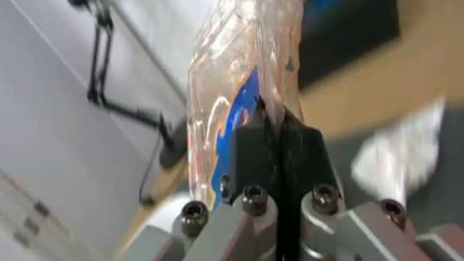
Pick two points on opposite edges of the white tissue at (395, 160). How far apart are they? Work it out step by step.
True span ≈ 13.9 cm
Edge pixels: (369, 193), (444, 101)
Span in pixels = √((444 - 369)² + (193 - 101)²) = 119 px
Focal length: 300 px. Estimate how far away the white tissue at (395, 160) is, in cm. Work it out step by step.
Depth = focal length · true span / span in pixels = 300 · 13.9 / 119 = 35.0 cm
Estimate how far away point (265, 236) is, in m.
0.088
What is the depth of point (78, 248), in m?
1.031
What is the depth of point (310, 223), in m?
0.089
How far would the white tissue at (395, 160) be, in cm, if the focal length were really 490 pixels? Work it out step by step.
Depth = focal length · true span / span in pixels = 490 · 13.9 / 119 = 57.2 cm
